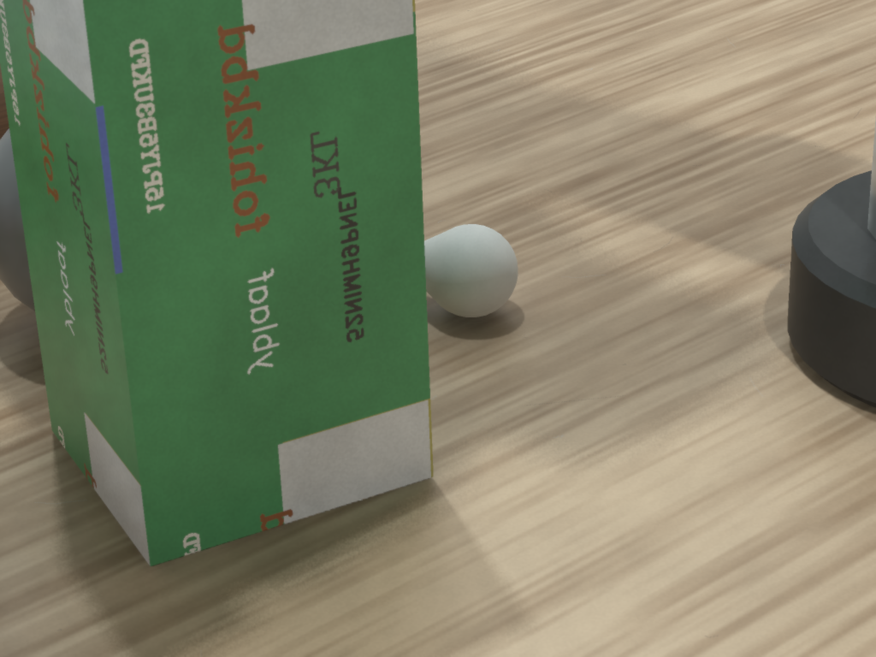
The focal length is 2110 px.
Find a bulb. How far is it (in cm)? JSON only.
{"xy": [470, 269], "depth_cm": 58.0}
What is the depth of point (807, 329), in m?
0.556
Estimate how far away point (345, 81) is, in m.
0.463
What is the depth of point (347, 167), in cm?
47.3
